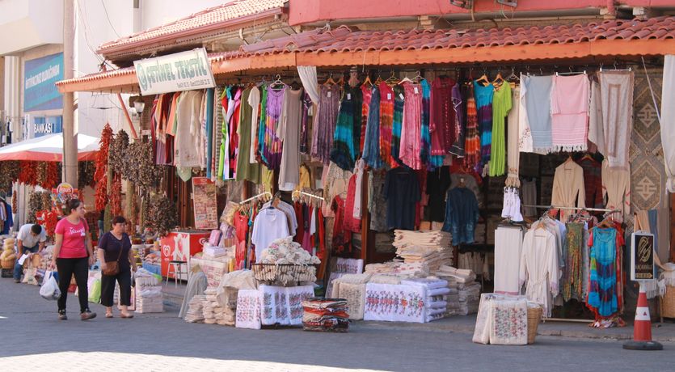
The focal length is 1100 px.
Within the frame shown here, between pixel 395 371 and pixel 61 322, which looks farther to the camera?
pixel 61 322

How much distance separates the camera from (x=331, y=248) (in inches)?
680

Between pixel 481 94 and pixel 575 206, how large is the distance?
199 cm

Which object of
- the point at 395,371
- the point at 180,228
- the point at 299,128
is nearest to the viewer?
the point at 395,371

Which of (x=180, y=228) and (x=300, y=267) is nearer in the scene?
(x=300, y=267)

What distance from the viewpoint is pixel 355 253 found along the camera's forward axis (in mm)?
17250

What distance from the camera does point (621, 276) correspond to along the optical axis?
1392 cm

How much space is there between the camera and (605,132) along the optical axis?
45.3 feet

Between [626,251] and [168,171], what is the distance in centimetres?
1142

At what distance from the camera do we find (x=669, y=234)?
1462 cm

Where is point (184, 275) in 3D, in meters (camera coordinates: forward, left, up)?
(20.20, 2.82, -1.65)

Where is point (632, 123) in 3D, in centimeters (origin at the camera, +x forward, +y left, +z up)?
(1415, -381, 81)

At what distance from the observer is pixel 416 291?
1484cm

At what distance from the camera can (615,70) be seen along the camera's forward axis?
1371 cm

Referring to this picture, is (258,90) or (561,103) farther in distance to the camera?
(258,90)

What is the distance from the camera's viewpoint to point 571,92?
14.0m

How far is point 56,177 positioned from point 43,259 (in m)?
4.58

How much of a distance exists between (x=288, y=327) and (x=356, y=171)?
313 centimetres

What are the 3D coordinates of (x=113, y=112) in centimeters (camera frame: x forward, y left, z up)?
(2891, 591, 193)

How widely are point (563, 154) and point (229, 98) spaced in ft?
17.4

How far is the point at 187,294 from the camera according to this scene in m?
16.0

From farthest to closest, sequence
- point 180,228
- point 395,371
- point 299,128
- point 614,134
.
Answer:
point 180,228, point 299,128, point 614,134, point 395,371

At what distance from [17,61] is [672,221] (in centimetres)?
2470
